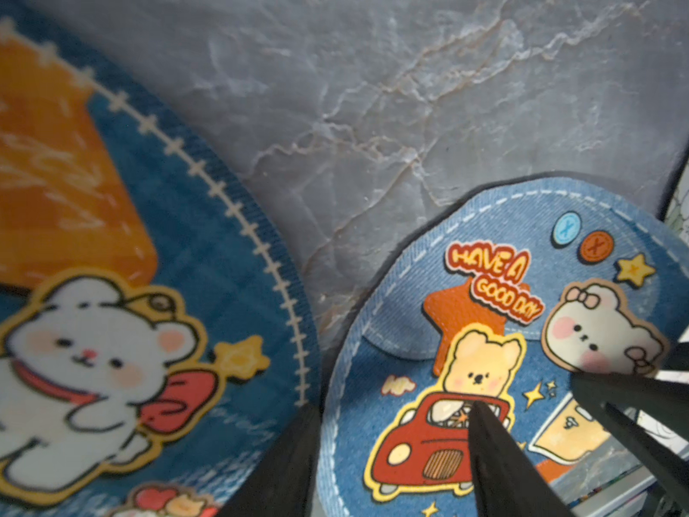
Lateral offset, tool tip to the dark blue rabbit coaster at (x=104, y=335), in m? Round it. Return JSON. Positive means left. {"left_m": 0.07}
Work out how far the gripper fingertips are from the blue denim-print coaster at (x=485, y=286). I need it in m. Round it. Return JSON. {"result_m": 0.06}
